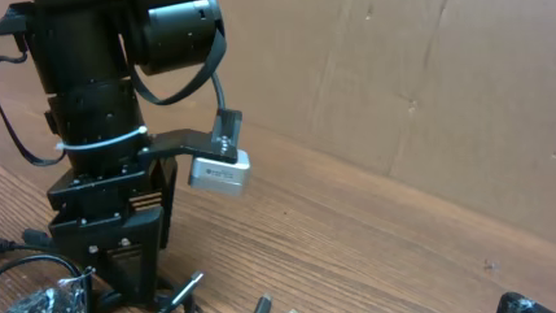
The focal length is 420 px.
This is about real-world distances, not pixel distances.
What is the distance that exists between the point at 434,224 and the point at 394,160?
13.4cm

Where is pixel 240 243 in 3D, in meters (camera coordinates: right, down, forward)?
(-0.038, 0.089, 0.432)

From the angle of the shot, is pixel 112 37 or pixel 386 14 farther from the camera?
pixel 386 14

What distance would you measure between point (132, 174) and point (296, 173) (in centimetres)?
35.1

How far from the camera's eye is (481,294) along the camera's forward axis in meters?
0.419

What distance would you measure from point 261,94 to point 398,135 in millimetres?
249

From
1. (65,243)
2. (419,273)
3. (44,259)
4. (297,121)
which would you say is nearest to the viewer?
(65,243)

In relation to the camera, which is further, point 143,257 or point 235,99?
point 235,99

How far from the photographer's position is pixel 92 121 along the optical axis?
10.76 inches

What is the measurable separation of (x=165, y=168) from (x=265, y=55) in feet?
1.442

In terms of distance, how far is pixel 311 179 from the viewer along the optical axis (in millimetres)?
592

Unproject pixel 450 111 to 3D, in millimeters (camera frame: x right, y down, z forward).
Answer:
(241, -63, 579)

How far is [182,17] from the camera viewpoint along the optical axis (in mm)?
282

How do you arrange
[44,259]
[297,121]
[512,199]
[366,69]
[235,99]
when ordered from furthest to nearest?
[235,99] > [297,121] > [366,69] > [512,199] > [44,259]

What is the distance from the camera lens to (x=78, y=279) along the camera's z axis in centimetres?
31.4

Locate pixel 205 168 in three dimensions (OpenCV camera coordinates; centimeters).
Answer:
(-5.1, 0.8, 30.1)

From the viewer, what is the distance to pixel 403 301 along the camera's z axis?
39.0 cm

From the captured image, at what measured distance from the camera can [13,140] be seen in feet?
1.675

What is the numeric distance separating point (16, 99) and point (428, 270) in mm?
652

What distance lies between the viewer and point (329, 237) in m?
0.469

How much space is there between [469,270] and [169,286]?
31.8 centimetres

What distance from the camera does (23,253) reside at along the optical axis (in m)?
0.368

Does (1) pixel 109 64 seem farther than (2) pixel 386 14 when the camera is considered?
No
